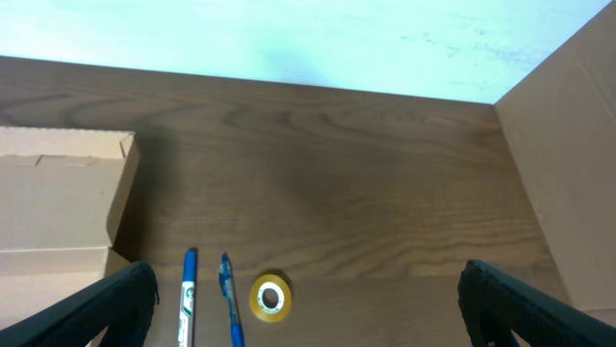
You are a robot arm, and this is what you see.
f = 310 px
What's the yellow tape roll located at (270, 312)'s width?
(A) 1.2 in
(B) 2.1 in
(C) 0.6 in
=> (B) 2.1 in
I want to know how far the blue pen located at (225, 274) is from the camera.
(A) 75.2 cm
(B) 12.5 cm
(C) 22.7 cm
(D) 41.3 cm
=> (D) 41.3 cm
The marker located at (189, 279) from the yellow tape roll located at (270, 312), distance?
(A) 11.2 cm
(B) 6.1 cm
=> (A) 11.2 cm
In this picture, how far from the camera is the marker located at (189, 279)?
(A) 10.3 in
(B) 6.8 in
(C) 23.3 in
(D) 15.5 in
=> (D) 15.5 in
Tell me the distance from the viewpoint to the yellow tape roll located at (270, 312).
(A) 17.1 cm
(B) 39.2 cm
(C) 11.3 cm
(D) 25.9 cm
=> (B) 39.2 cm
